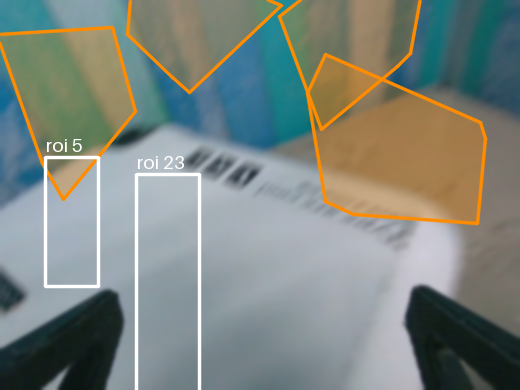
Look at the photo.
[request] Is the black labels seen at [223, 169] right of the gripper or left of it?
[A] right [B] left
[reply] B
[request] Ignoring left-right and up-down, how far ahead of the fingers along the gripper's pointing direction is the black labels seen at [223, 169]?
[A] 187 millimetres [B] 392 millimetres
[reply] A
